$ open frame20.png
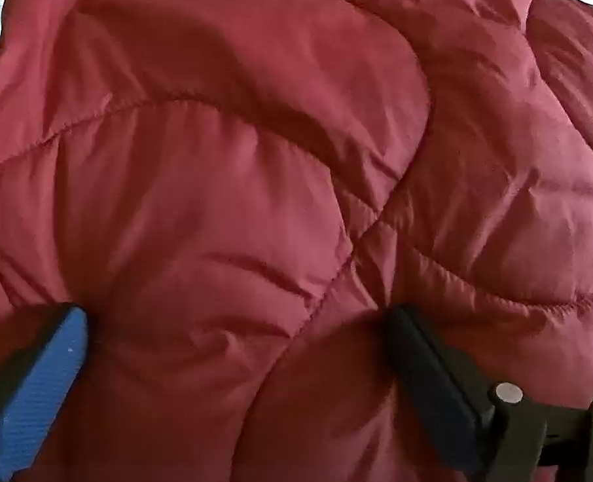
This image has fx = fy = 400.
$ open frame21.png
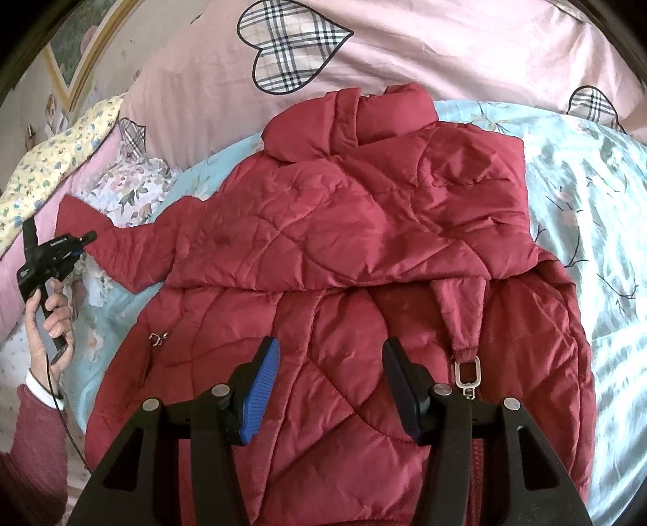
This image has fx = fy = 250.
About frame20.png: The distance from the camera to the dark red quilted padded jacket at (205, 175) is 105 millimetres.
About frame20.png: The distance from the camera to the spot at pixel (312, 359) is 103 millimetres.
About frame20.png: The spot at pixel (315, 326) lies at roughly 106 millimetres from the camera.
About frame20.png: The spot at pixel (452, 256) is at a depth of 106 millimetres.
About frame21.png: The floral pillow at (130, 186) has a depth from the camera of 491 millimetres.
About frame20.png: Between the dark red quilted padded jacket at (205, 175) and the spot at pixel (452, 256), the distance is 71 millimetres.
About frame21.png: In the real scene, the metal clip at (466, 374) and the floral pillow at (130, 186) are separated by 790 millimetres, point to point.
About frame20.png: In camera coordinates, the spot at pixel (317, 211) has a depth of 106 millimetres.
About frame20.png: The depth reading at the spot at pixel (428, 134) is 119 millimetres.
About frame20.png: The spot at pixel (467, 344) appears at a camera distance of 106 millimetres.
